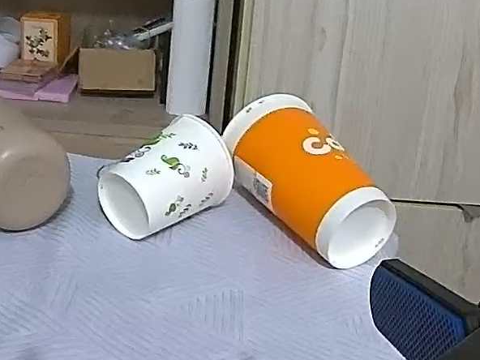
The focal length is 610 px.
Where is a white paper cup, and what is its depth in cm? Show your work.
Position in the image: (167, 177)
Endpoints: (101, 207), (225, 148)
Apparent span = √((225 − 101)² + (207 − 148)²) = 137 px
True span ≈ 9.9 cm
Distance = focal length × true span / apparent span = 610 × 9.9 / 137 = 44.1 cm
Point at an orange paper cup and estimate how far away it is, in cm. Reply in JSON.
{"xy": [308, 186], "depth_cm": 41.0}
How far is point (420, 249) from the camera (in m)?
0.813
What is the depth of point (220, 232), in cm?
43.9
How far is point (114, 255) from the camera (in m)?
0.399
